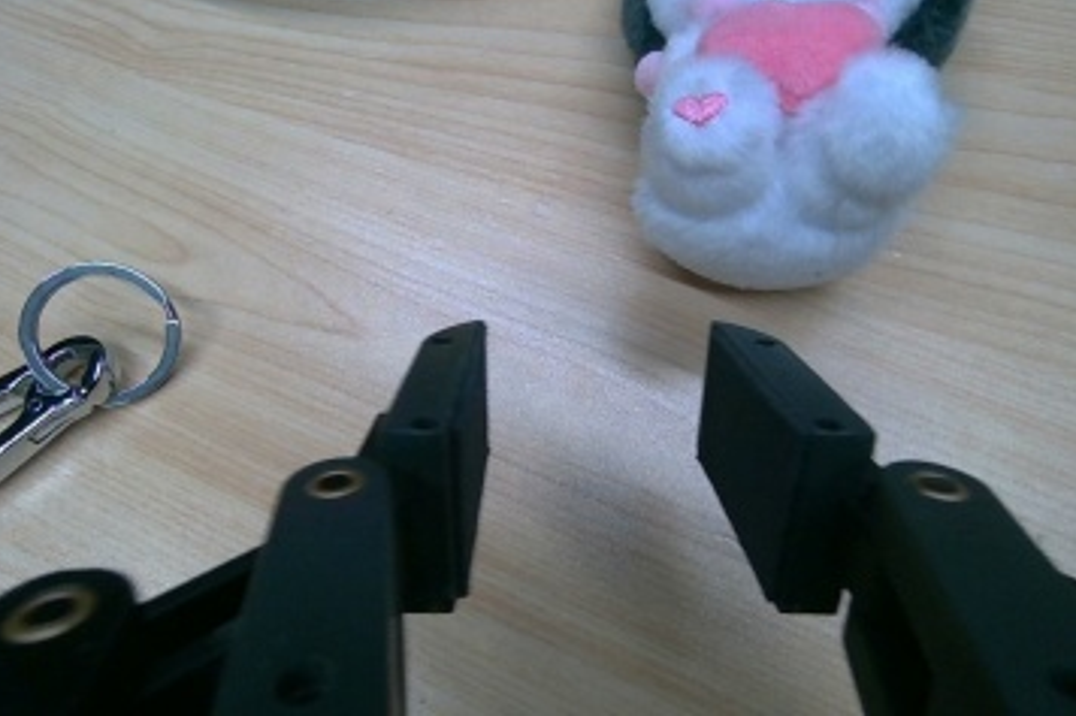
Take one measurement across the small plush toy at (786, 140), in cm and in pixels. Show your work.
Real size: about 4.8 cm
Opposite edges: (642, 140), (950, 140)
Size in pixels = 950 - 642 = 308 px
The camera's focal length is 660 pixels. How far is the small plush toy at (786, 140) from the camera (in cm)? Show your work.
Distance = focal length * real size / size in pixels = 660 * 4.8 / 308 = 10.3 cm
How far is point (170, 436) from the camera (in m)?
0.136
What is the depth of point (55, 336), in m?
0.148
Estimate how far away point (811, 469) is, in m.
0.074
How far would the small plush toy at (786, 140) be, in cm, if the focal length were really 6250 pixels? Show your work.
Distance = focal length * real size / size in pixels = 6250 * 4.8 / 308 = 97.4 cm
